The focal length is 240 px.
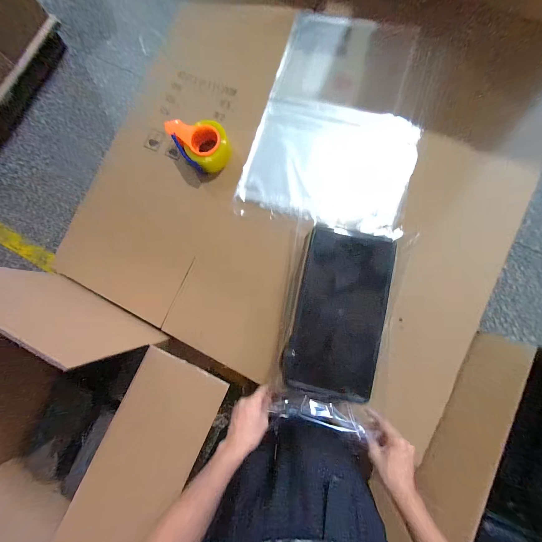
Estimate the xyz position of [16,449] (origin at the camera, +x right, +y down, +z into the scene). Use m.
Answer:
(-0.749, 0.525, 0.709)

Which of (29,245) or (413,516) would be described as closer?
(413,516)

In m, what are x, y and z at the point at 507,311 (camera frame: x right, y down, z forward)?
(1.107, 0.190, 1.127)

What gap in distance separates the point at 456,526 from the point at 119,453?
26.27 inches

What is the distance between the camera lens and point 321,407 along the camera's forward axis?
1.410 ft

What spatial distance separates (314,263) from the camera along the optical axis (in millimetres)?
460

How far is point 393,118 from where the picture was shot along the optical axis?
579 mm

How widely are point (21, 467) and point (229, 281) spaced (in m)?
0.863

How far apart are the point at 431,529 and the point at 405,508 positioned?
0.034 metres

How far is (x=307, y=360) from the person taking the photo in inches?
17.60

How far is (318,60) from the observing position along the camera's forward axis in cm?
63.2

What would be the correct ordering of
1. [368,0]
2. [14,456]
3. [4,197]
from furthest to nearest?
[4,197] → [14,456] → [368,0]

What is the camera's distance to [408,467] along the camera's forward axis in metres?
0.393

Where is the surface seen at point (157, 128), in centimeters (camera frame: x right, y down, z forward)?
(-31.8, -40.2, 67.8)

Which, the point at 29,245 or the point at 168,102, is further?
the point at 29,245

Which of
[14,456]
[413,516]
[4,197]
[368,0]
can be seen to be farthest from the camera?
[4,197]

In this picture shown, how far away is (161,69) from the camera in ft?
2.202

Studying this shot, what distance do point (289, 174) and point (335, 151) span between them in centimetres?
12.9

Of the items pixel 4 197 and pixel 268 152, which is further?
pixel 4 197

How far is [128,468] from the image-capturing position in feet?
1.602

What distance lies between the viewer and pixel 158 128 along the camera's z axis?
0.678 meters

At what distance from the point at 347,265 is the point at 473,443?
44.4 cm

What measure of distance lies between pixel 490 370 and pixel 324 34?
914mm
